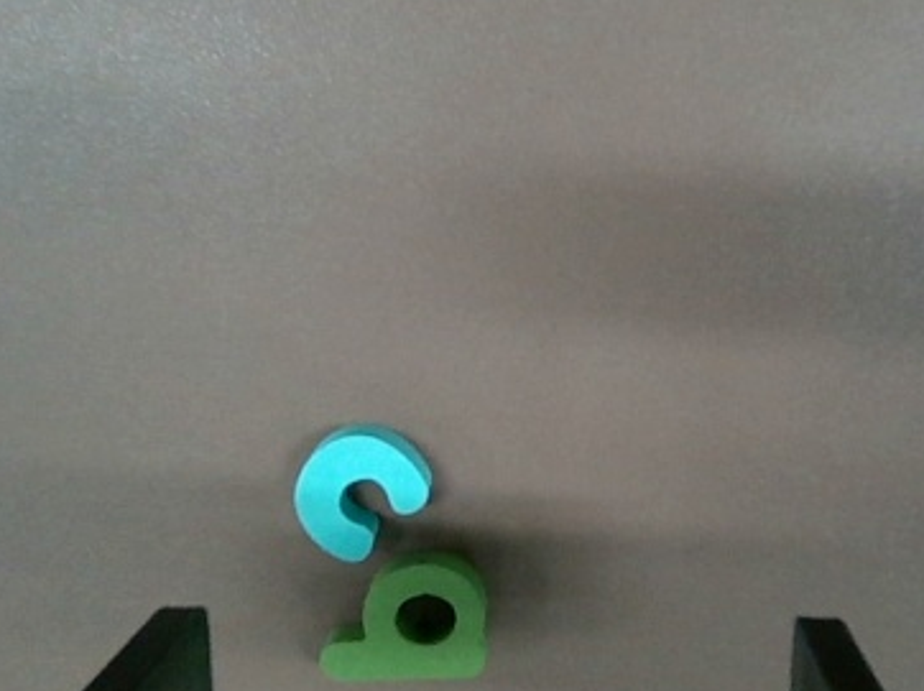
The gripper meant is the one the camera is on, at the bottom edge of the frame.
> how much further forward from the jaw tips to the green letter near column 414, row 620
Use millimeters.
Estimated 36 mm.
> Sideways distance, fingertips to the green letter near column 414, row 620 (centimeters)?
My estimate is 2 cm left.
